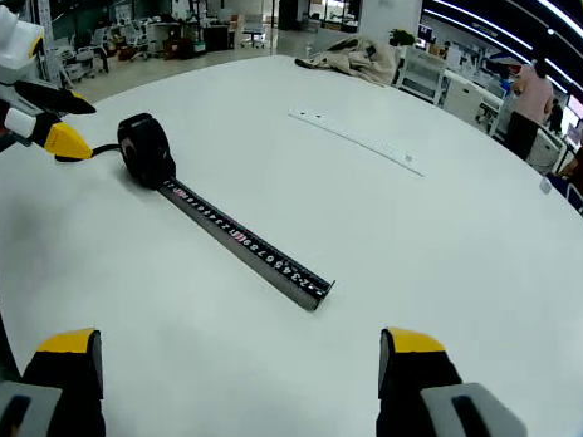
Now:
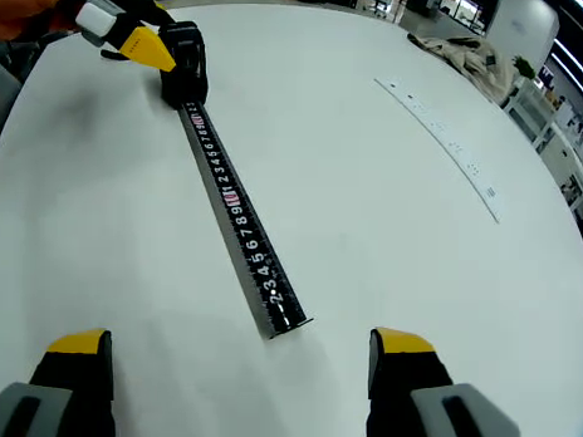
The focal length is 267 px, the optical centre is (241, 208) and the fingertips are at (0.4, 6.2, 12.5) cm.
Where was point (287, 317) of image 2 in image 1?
[318, 290]
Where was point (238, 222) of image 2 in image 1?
[253, 249]
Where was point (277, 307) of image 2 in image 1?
[308, 287]
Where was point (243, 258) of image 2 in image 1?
[270, 268]
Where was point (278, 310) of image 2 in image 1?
[310, 289]
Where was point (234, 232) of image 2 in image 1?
[256, 256]
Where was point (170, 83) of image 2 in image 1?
[144, 169]
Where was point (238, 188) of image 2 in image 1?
[239, 228]
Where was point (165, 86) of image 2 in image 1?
[132, 172]
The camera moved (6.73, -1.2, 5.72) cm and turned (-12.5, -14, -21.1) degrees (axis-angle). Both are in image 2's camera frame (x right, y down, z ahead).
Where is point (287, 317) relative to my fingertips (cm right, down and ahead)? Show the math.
In image 1: (318, 290)
Lens distortion: small
With the camera's turn undone = (318, 290) rotated by (12.5, 14, 21.1) degrees = (361, 270)
Parallax in x = 361 − 287 = 74 px
Pixels from centre = 361 − 241 = 120 px
Depth = (focal length × move right − pixels from centre × move ahead) ÷ parallax = (267 × 6.73 − 120 × 5.72) ÷ 74 = (1796.91 − 686.4) ÷ 74 = 1110.51 ÷ 74 = 15.0 cm
Right of the camera ≈ 2.8 cm
Down from the camera ≈ 6.6 cm
Offset = (right, down, depth) − fingertips = (2.8, 6.6, 15.0) − (0.4, 6.2, 12.5) = (2.4, 0.4, 2.5) cm
Between the fingers? no
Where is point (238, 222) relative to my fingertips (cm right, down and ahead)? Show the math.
In image 1: (253, 249)
Lens distortion: small
With the camera's turn undone = (253, 249) rotated by (12.5, 14, 21.1) degrees = (313, 206)
Parallax in x = 313 − 238 = 75 px
Pixels from centre = 313 − 241 = 72 px
Depth = (focal length × move right − pixels from centre × move ahead) ÷ parallax = (267 × 6.73 − 72 × 5.72) ÷ 75 = (1796.91 − 411.84) ÷ 75 = 1385.07 ÷ 75 = 18.5 cm
Right of the camera = (x − centre x) × depth ÷ focal length = (238 − 241) × 18.5 ÷ 267 = -0.2 cm
Down from the camera = (y − centre y) × depth ÷ focal length = (222 − 208) × 18.5 ÷ 267 = 1.0 cm
Offset = (right, down, depth) − fingertips = (-0.2, 1.0, 18.5) − (0.4, 6.2, 12.5) = (-0.6, -5.2, 6.0) cm
Between the fingers? no
